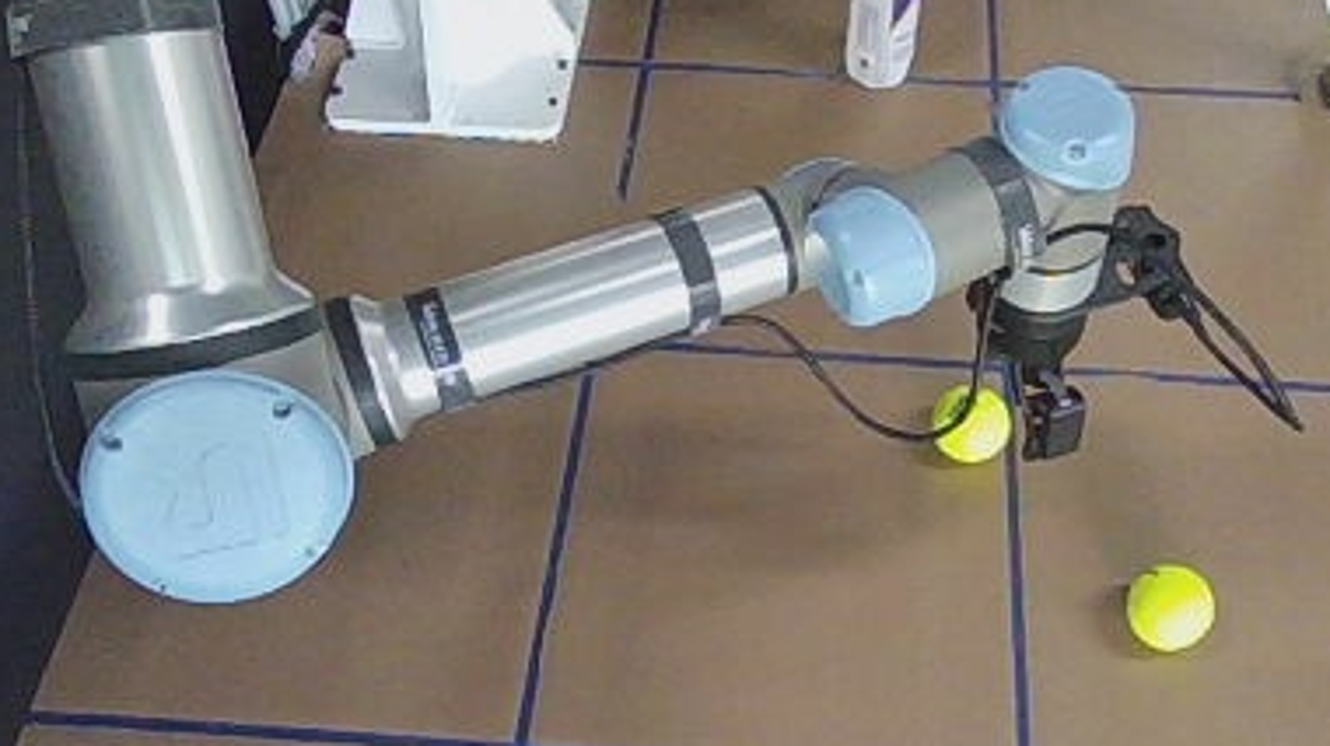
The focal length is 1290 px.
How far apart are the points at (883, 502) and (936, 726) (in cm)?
20.8
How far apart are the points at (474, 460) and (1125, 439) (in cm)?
59.7
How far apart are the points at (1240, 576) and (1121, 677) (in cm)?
15.0
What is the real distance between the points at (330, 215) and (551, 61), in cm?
30.4
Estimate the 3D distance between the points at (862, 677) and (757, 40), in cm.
78.8
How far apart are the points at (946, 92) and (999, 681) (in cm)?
69.7
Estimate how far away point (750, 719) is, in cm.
103.4
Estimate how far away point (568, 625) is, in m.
1.085
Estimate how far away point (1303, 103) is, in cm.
144.3
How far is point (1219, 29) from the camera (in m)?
1.514
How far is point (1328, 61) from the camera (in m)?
1.456
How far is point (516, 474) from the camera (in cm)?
116.6
